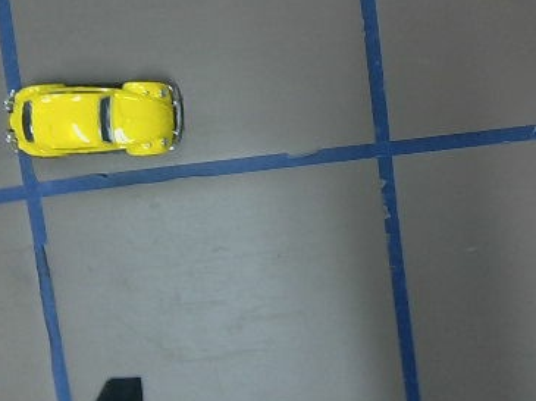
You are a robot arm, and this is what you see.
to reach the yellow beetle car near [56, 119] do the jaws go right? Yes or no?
No.

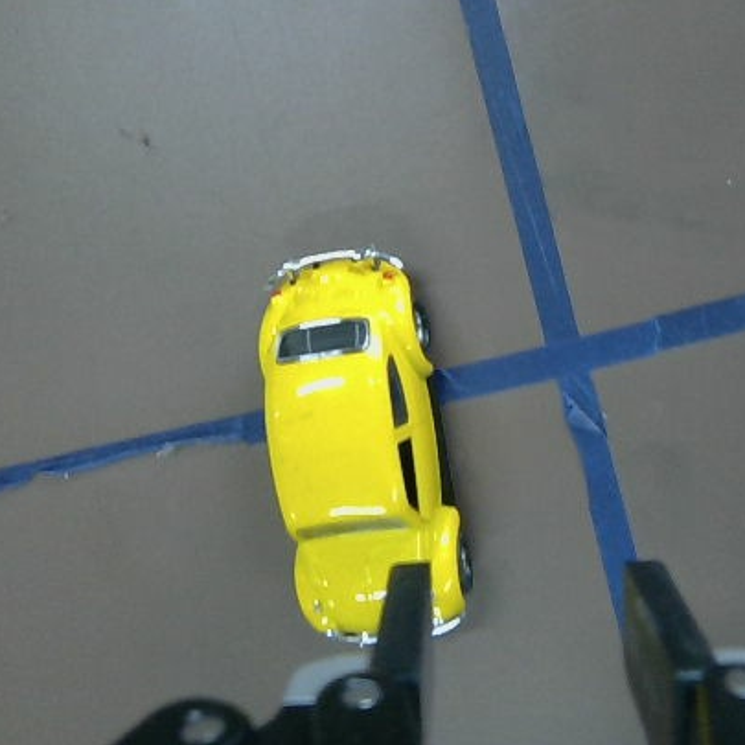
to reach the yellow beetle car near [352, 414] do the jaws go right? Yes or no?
No.

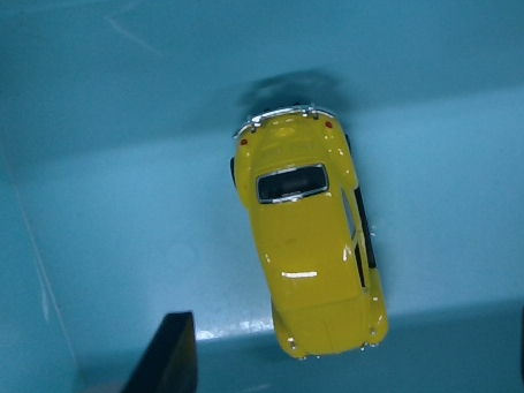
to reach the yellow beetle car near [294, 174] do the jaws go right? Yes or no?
No.

